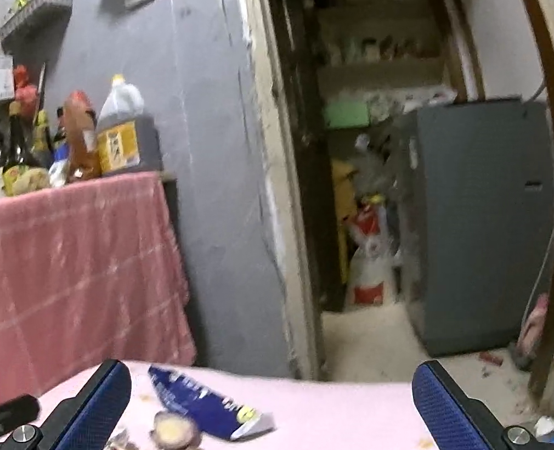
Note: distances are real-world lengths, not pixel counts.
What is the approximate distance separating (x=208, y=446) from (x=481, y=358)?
112.0 centimetres

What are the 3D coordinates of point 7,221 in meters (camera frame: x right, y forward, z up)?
(-0.329, 0.318, 0.015)

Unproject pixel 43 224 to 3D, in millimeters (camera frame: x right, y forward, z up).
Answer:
(-312, 375, 10)

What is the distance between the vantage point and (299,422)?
0.254 meters

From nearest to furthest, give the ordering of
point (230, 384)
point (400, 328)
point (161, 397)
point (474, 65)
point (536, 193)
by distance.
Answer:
point (161, 397), point (230, 384), point (536, 193), point (400, 328), point (474, 65)

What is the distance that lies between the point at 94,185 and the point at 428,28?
6.399ft

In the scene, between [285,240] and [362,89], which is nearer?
[285,240]

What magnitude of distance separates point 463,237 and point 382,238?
0.622 meters

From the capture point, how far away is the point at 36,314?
0.346 meters

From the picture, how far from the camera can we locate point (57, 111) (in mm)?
721

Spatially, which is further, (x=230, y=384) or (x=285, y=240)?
(x=285, y=240)

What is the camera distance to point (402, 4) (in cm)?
159.5

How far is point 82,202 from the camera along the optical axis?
1.475 feet

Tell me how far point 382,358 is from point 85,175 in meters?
1.112

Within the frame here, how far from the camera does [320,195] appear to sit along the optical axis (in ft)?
4.963

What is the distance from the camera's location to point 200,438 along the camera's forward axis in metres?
0.246

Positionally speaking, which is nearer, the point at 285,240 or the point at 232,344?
the point at 285,240

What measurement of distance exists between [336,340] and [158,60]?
3.915 ft

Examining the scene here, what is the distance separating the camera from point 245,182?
0.701m

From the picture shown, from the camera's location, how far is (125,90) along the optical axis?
665 mm

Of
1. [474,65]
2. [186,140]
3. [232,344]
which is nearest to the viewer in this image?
[186,140]

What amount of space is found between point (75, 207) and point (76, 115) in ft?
1.039

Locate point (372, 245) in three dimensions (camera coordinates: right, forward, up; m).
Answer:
(0.450, 1.552, -0.091)
